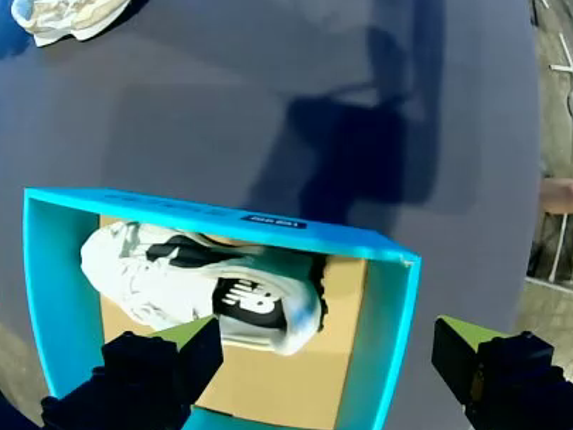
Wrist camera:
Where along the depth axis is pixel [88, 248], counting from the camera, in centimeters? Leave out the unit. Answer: 28.9
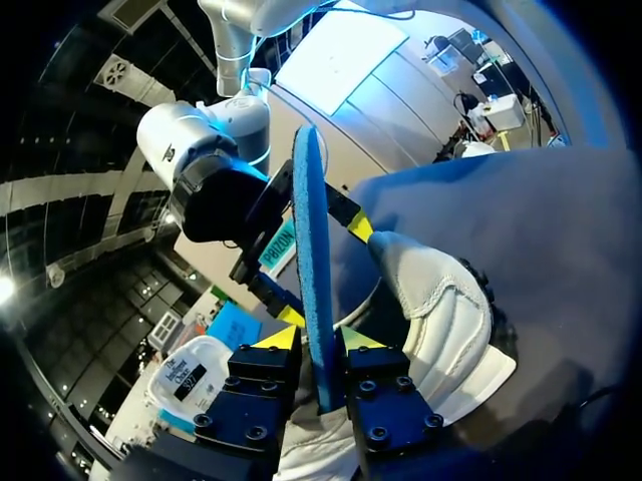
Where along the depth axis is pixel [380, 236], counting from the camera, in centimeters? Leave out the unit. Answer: 9.9
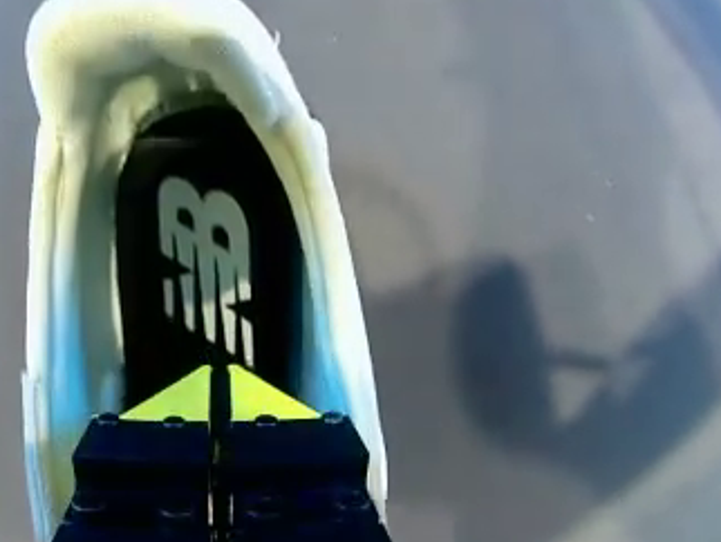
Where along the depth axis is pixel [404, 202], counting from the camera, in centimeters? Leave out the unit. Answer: 19.5
